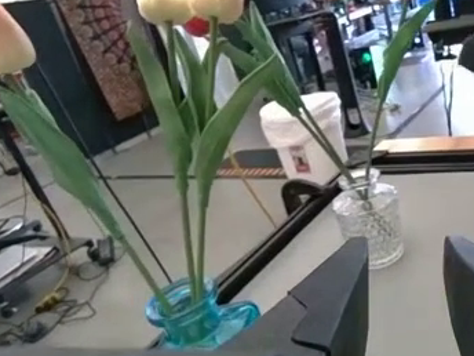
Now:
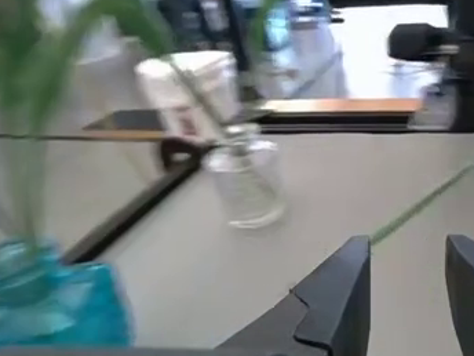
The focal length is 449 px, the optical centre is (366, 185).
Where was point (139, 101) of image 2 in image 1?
[258, 141]
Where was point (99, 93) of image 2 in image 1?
hidden
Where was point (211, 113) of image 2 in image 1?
[333, 157]
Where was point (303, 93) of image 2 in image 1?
[407, 126]
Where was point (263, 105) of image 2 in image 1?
[376, 145]
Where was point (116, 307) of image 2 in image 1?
hidden
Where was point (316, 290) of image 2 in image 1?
on the gripper
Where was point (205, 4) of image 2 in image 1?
[314, 49]
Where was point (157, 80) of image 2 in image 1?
[274, 122]
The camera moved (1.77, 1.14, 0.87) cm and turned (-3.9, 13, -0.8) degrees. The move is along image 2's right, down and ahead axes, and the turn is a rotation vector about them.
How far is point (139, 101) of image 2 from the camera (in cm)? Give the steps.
In image 1: (258, 141)
Lens distortion: small
With the camera's turn undone = (258, 141) rotated by (3.9, -13, 0.8) degrees = (141, 102)
Disparity in x = 141 − 139 = 2 px, too small to triangulate
Depth by eye ≈ 380.3 cm
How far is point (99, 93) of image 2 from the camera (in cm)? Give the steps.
In image 1: hidden, so can't triangulate
Depth by eye ≈ 417.5 cm
